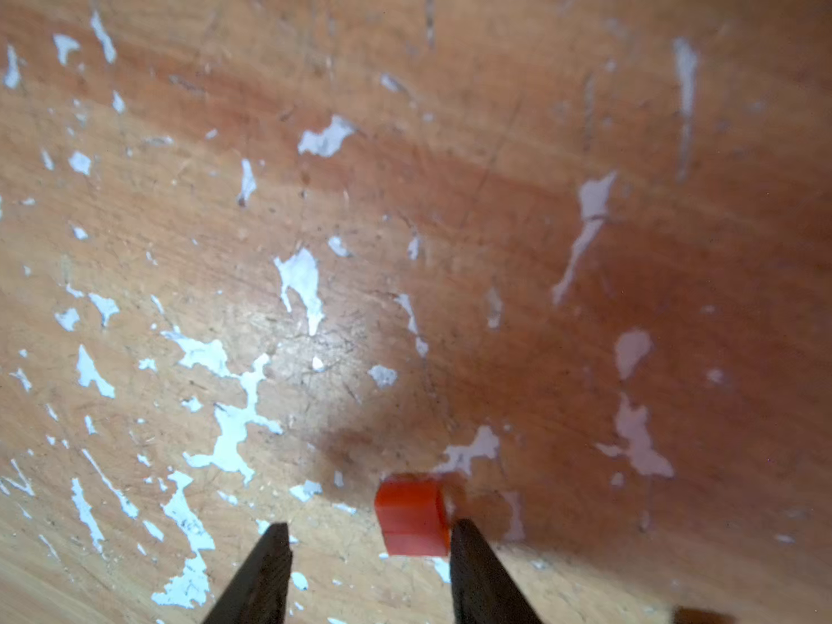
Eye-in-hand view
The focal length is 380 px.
A gripper closing on the cap needs an opening of about 18 millimeters.
The distance from the camera to the cap is 95 millimeters.
